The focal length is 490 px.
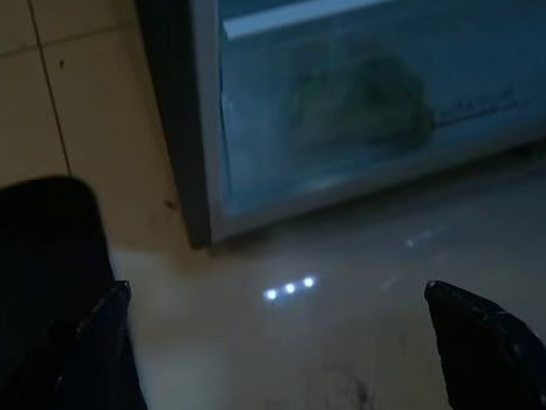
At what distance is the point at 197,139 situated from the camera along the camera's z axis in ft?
1.06

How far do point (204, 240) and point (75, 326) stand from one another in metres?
0.42

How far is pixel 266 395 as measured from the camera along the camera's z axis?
489mm

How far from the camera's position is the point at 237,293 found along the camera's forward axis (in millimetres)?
525

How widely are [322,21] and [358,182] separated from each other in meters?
0.25

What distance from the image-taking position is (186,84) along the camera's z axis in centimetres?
26.8

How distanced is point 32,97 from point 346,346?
1.635ft

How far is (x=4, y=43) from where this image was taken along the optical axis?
2.220 feet

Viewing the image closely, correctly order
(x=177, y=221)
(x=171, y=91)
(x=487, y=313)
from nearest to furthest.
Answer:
(x=487, y=313) < (x=171, y=91) < (x=177, y=221)

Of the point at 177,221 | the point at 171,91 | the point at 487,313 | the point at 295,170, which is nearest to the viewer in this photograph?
the point at 487,313

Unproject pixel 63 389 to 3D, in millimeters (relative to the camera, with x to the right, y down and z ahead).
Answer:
(-32, 28, 72)

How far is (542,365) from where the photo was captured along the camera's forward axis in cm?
7.6

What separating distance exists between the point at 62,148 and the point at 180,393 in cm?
32.8

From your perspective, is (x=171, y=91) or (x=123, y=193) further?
(x=123, y=193)

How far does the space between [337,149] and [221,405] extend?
0.27m

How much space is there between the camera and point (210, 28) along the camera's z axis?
0.785 feet

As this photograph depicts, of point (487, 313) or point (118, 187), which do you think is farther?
point (118, 187)

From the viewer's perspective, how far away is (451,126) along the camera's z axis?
49.6 centimetres

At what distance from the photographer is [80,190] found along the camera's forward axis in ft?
1.84

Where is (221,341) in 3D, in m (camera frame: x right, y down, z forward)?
(-0.053, 0.143, 0.505)

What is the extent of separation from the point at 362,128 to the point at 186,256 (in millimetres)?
233

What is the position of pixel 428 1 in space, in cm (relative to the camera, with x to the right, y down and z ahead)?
(9.2, -12.0, 30.8)
